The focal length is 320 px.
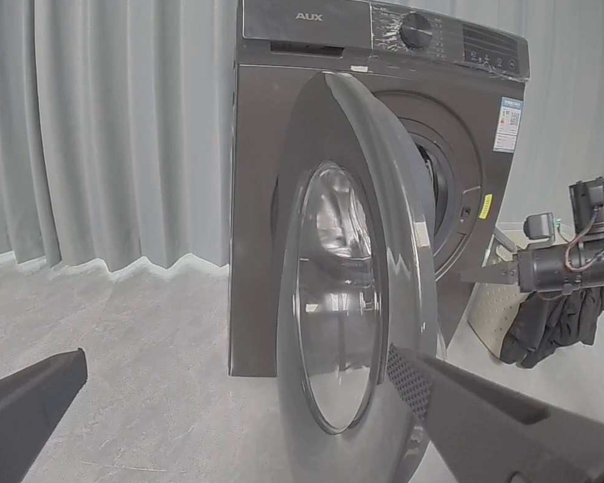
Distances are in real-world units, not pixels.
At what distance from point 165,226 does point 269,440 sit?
2.488 feet

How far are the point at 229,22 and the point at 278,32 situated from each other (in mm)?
534

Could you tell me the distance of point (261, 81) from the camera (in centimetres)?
47.1

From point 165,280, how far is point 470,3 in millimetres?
1577

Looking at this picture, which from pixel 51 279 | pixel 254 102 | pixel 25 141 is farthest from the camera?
pixel 51 279

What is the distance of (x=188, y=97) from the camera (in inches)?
35.58

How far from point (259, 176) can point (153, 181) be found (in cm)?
61.3

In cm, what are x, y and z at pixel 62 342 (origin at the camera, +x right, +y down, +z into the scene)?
(-65.4, 31.5, 74.1)

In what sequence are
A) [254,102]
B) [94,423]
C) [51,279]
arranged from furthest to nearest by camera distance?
1. [51,279]
2. [94,423]
3. [254,102]

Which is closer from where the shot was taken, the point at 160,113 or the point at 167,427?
the point at 167,427

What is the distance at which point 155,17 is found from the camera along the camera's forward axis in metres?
0.740

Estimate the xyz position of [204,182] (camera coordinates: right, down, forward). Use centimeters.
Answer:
(-32.6, -19.5, 103.5)

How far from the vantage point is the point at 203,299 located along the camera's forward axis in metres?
1.046

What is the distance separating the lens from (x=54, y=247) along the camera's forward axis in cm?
96.8

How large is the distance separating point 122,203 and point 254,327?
0.687m

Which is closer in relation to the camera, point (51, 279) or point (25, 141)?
point (25, 141)

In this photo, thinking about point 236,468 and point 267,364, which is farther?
point 267,364

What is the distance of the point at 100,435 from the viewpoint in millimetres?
559

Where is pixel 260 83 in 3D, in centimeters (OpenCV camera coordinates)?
(-5.9, -25.1, 47.2)

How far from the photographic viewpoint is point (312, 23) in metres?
0.438

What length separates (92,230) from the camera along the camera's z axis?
1038 millimetres

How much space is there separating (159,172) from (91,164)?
24.3 centimetres

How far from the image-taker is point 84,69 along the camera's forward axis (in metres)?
0.755
